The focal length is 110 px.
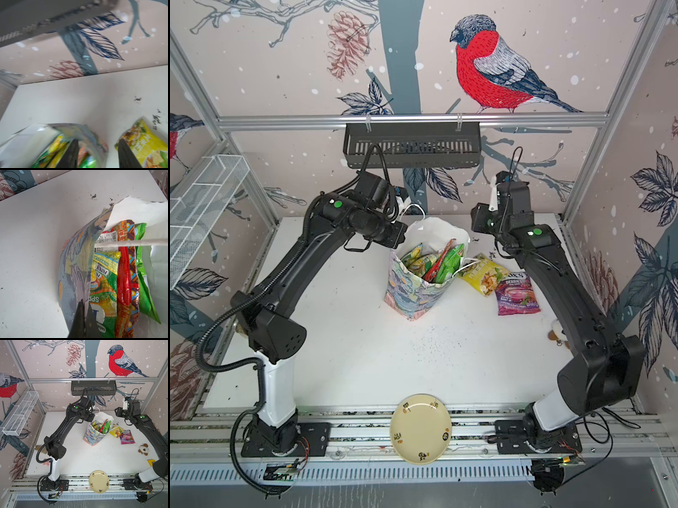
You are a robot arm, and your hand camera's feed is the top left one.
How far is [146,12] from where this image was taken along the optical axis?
0.295 m

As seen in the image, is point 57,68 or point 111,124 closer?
point 111,124

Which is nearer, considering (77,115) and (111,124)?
(111,124)

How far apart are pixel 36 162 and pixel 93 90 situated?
320 millimetres

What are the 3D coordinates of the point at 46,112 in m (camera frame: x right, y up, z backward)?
(-0.187, -0.136, -0.573)

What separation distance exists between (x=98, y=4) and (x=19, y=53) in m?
0.509

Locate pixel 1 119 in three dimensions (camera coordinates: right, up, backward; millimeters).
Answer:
(-482, -194, -705)

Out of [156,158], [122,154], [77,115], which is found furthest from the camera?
[77,115]

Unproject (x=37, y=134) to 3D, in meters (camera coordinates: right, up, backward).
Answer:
(-0.091, -0.096, -0.232)

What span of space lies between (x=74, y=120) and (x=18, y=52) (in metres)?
0.411

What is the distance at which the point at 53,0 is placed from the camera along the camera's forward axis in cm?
17.0

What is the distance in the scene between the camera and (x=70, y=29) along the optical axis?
15.87 inches

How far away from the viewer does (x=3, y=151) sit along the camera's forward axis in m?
0.202

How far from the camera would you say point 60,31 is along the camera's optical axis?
16.61 inches

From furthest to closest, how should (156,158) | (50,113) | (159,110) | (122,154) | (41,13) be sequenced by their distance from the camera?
(50,113), (159,110), (156,158), (41,13), (122,154)

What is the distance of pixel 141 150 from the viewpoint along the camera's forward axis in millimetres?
286

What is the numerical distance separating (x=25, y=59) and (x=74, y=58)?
0.266m

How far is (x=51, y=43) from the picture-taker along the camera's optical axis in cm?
47.7

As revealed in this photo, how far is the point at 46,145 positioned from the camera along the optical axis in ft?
0.893

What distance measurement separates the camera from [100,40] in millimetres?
412

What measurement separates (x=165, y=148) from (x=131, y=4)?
38.6 cm

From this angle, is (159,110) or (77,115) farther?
(77,115)

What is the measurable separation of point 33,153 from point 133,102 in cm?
34.6
